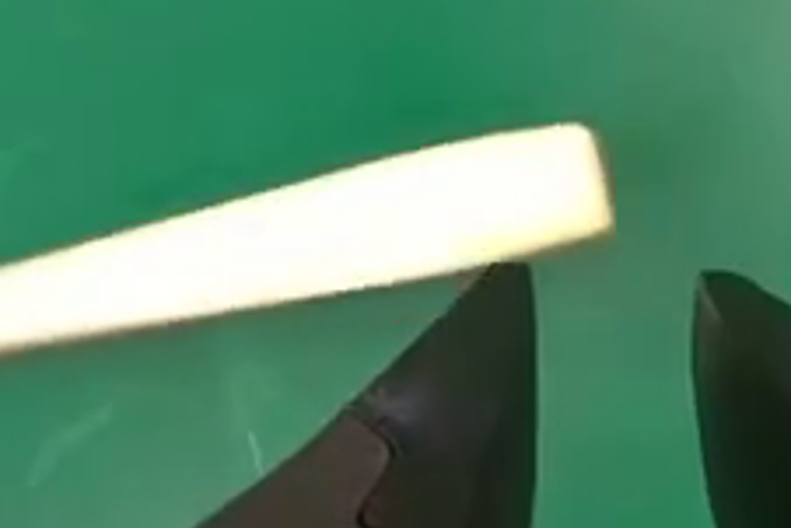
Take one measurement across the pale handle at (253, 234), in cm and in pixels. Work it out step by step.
Real span: about 1.8 cm
Edge pixels: (245, 196), (269, 302)
Span in pixels = sqrt((269 - 245)^2 + (302 - 196)^2) = 109 px
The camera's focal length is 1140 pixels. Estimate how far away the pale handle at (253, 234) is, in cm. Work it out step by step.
Distance = focal length * real span / span in pixels = 1140 * 1.8 / 109 = 18.8 cm
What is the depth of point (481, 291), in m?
0.10
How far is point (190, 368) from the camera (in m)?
0.19
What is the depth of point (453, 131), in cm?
19.1
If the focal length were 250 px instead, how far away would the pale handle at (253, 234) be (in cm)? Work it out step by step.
Distance = focal length * real span / span in pixels = 250 * 1.8 / 109 = 4.1 cm
